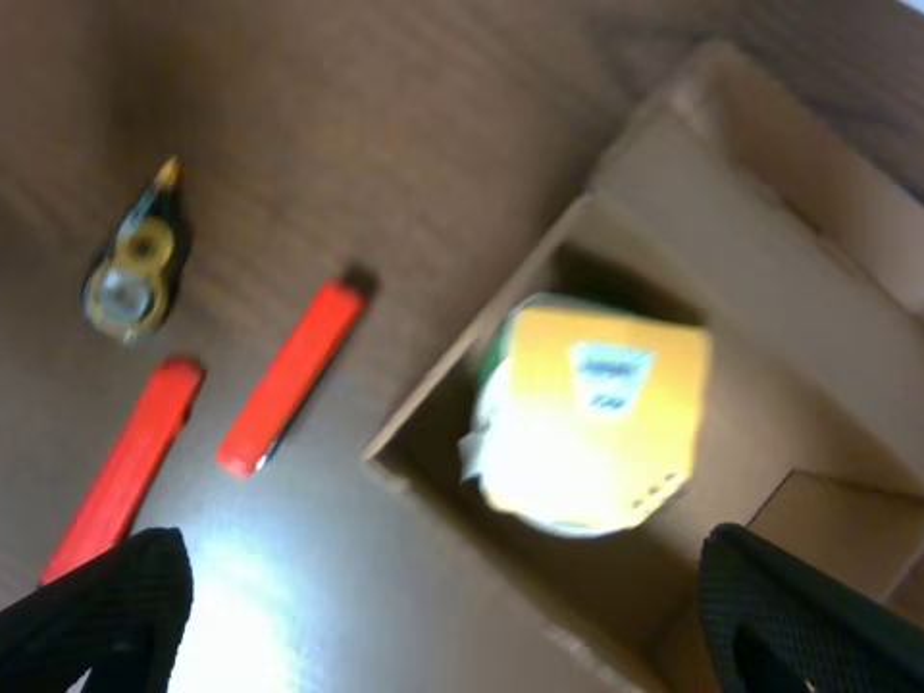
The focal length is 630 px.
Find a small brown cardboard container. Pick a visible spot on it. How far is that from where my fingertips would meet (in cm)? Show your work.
Where the fingertips would meet: pixel (439, 573), depth: about 9.5 cm
Small brown cardboard container: pixel (880, 416), depth: about 25.7 cm
Ahead = object depth - fingertip depth = 25.7 - 9.5 = 16.2 cm
Right of the fingertips: about 18.3 cm
Down from the fingertips: about -0.4 cm
Total distance = sqrt(ahead^2 + right^2 + down^2) = sqrt(16.2^2 + 18.3^2 + (-0.4)^2) = 24.4 cm
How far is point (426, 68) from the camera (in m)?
0.348
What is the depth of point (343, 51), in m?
0.346
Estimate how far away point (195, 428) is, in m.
0.332
